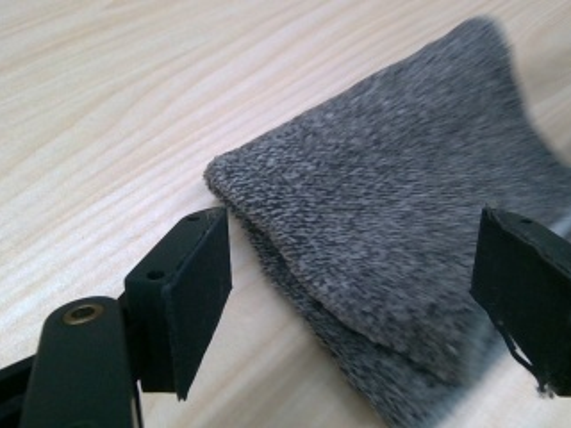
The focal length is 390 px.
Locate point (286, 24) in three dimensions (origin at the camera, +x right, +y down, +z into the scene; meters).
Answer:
(0.001, -0.115, 0.234)

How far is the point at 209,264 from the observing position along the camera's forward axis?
0.089 metres

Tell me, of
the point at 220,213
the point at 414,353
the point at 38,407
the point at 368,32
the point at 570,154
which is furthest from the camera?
the point at 368,32

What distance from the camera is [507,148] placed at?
0.182m

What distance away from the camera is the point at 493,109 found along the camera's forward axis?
0.601ft

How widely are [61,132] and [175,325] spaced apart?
0.158 meters

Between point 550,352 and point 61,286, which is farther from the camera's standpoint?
point 61,286

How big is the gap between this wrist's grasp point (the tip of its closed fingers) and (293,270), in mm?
35

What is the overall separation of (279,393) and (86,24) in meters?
0.219

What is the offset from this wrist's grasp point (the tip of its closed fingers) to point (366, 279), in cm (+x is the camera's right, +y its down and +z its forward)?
(0.9, 1.7, 2.6)

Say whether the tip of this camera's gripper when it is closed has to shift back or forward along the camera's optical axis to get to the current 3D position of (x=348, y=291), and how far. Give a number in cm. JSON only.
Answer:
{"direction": "forward", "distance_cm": 2.1}

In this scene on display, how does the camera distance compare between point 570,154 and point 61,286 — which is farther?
point 570,154

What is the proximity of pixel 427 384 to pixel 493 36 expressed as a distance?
16.3 cm

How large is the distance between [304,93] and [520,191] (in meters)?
0.120

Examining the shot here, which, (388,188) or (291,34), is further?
(291,34)

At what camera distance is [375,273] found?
13.9 centimetres

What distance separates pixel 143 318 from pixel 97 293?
0.099 m

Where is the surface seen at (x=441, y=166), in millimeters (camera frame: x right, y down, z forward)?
(73, -22, 173)

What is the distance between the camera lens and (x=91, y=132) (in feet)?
0.627

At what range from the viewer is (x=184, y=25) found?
228 mm

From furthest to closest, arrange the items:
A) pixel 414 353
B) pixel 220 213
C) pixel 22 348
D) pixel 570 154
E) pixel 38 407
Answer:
pixel 570 154 → pixel 22 348 → pixel 414 353 → pixel 220 213 → pixel 38 407

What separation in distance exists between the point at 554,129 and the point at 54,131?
262 millimetres

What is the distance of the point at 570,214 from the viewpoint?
0.550ft

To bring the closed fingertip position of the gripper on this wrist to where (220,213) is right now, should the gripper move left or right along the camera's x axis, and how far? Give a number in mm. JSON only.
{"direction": "left", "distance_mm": 36}

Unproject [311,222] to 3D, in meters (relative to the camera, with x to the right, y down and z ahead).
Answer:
(0.010, 0.003, 0.147)

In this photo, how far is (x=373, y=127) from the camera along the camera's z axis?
0.167 meters

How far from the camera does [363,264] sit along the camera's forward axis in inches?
5.54
